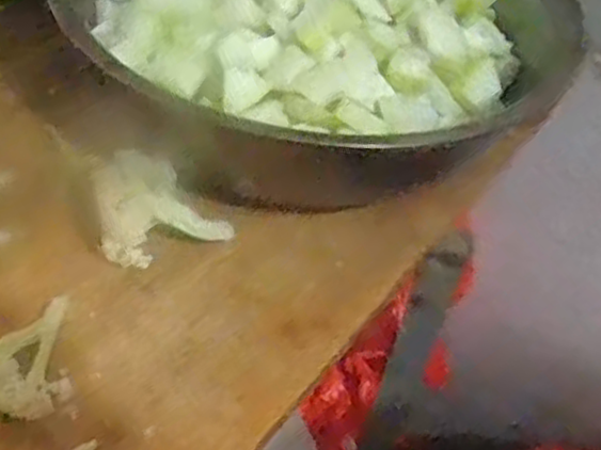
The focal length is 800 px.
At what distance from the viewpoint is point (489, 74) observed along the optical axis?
1.969 feet

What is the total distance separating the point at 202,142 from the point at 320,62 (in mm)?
100

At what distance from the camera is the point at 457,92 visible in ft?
1.935

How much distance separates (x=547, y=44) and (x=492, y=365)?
1.365ft

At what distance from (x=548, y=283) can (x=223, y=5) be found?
0.501 metres

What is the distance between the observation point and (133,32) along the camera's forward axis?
56.6cm

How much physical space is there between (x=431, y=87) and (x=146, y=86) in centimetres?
20.7

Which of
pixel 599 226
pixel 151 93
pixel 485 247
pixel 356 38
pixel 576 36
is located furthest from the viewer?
pixel 485 247

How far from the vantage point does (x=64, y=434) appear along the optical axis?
1.406ft

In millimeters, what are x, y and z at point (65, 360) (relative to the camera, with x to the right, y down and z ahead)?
(-138, 80, 459)

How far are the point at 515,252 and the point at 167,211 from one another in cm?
49.7

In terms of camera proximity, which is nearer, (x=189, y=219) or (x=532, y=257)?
(x=189, y=219)

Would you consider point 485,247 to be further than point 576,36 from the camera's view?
Yes

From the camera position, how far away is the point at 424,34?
602 mm

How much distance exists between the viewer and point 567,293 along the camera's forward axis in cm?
89.5

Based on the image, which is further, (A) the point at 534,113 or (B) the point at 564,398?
(B) the point at 564,398

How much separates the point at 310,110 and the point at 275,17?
0.098 m

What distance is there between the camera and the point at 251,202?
559 millimetres

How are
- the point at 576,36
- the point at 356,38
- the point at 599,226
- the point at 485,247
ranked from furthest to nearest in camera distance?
the point at 485,247, the point at 599,226, the point at 576,36, the point at 356,38

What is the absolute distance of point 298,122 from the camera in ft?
1.742

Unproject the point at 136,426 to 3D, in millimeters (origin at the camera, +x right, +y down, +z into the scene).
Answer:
(-92, 112, 440)

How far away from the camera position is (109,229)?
0.503 metres

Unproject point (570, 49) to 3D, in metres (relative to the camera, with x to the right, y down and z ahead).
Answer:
(0.238, -0.156, 0.729)
